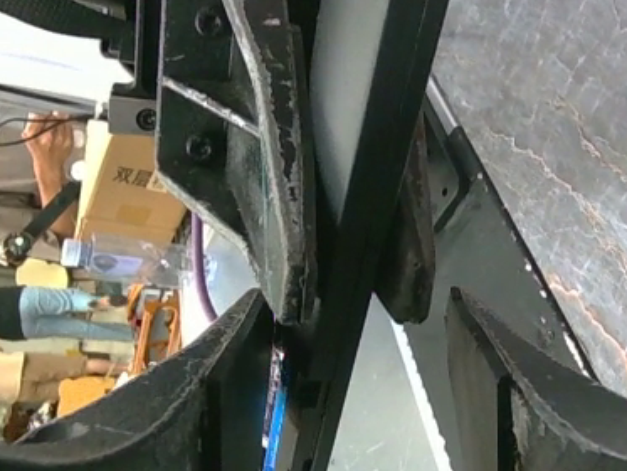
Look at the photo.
How far does the camera sit from the surface at (454, 460)?
[A] 0.38 m
[B] 0.20 m
Answer: A
Estimate depth: the surface at (463, 357).
[A] 0.12 m
[B] 0.18 m
Answer: A
the surface at (456, 98) or the surface at (227, 66) nearer to camera
[A] the surface at (227, 66)
[B] the surface at (456, 98)
Answer: A
Which is farther away in this picture, the surface at (484, 370) or the surface at (542, 15)?
[A] the surface at (542, 15)
[B] the surface at (484, 370)
Answer: A
Distance, the surface at (463, 357) to the surface at (454, 460)?
[A] 1.17 m
[B] 0.29 m
[C] 0.58 m
Answer: B
How much distance separates the camera from the surface at (518, 84)?
[A] 0.39 m
[B] 0.60 m
Answer: A
